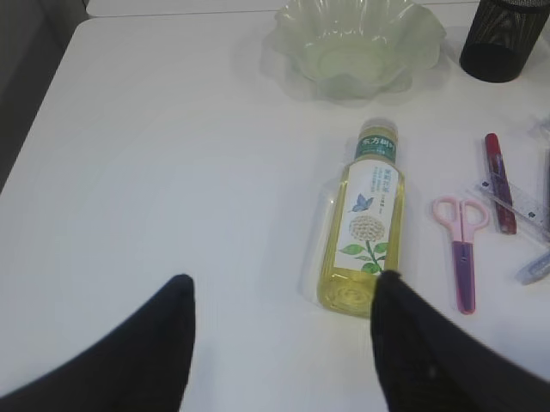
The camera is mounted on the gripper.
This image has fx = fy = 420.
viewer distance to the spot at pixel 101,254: 40.6 centimeters
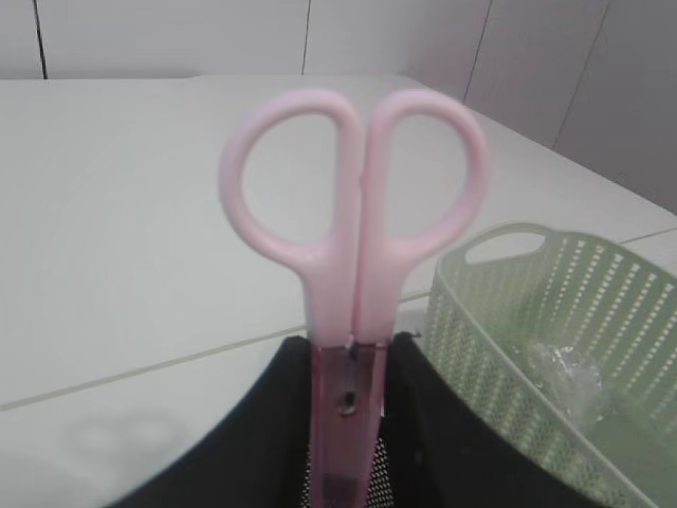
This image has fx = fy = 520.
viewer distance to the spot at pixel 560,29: 112.0 centimeters
